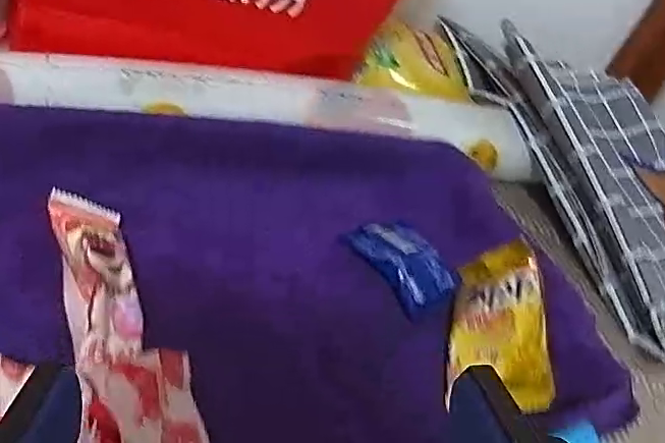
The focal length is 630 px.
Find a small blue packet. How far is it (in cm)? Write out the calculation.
Pixel: (403, 266)
Edge pixels: (370, 224), (442, 308)
Size in the image = √((442 − 370)² + (308 − 224)²) = 111 px
Real size ≈ 6.2 cm
Depth = focal length × real size / size in the image = 630 × 6.2 / 111 = 35.2 cm
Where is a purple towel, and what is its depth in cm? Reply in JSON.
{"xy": [276, 230], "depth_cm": 32.5}
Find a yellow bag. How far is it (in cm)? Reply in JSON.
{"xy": [500, 327], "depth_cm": 28.6}
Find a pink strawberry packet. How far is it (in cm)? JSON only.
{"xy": [133, 434], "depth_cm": 18.3}
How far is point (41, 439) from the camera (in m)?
0.090
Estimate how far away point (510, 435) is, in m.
0.088
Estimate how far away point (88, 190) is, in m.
0.291
